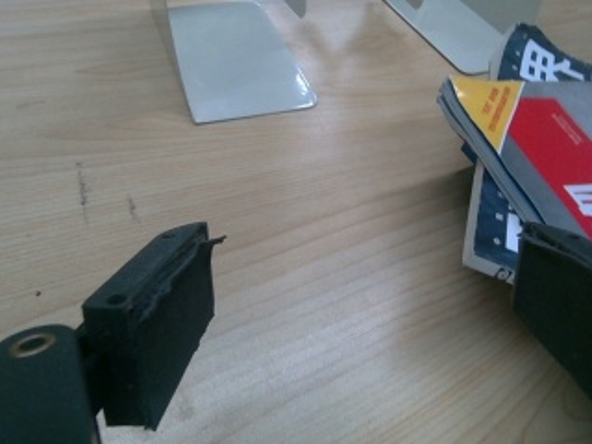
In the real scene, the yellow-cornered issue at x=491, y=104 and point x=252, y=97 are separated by six inches, point to point.
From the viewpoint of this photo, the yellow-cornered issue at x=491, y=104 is eight inches away.
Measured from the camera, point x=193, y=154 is nine inches away.
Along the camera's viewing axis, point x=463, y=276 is eight inches out.
